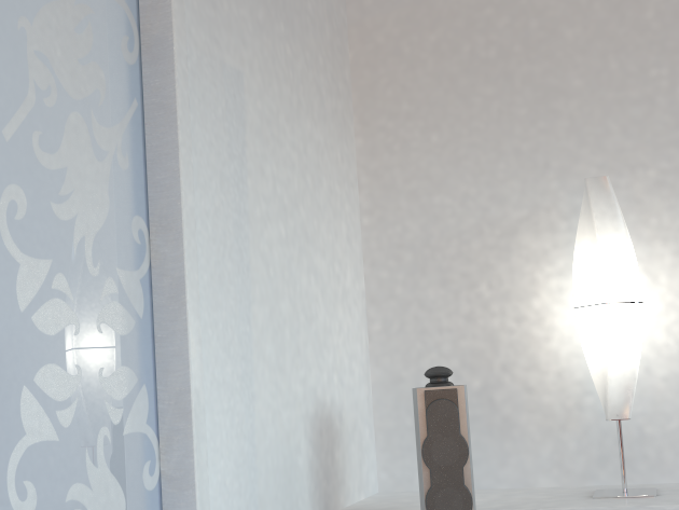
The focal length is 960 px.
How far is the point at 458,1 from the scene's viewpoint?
4382mm

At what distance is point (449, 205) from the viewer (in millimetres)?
4290

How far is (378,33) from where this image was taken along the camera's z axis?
14.7ft

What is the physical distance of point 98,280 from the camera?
2.46 metres

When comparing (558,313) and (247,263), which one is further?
(558,313)

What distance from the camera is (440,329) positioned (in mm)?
4240

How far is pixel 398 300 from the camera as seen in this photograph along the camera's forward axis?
14.2 ft

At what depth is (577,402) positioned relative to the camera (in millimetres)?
4016

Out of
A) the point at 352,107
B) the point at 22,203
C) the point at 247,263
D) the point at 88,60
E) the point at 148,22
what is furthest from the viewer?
the point at 352,107

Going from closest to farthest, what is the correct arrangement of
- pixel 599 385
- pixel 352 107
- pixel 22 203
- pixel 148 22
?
1. pixel 22 203
2. pixel 148 22
3. pixel 599 385
4. pixel 352 107

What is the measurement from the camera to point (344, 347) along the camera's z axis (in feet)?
13.1

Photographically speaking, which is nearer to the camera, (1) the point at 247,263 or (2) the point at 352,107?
(1) the point at 247,263

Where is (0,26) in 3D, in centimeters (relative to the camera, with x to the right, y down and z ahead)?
(-76, -51, 220)

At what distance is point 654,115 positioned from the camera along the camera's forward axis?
4.05 metres

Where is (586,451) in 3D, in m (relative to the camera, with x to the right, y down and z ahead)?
(1.04, 0.83, 3.98)

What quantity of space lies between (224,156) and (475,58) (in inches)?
66.8

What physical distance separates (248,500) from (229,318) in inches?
22.4

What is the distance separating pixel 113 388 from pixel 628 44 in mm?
2755

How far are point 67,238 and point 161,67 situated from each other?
673 millimetres

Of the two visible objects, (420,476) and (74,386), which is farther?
(420,476)

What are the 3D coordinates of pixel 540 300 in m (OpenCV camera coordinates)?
(0.87, 0.20, 4.12)

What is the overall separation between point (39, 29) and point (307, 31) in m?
1.78

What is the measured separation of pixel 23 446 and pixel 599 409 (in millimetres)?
2611
